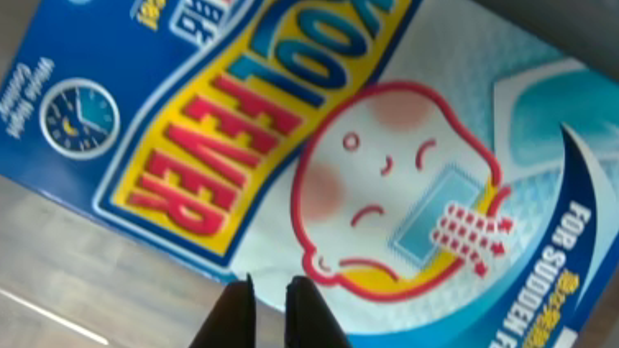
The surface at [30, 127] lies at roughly 0.135 metres from the camera.
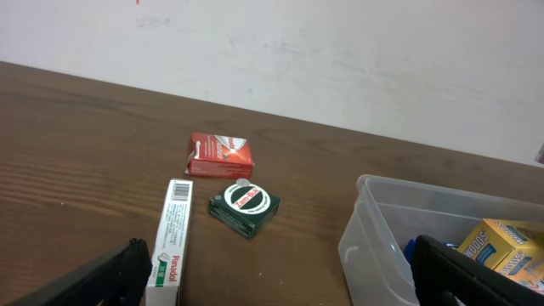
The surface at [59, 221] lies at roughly 0.274 metres from the camera.
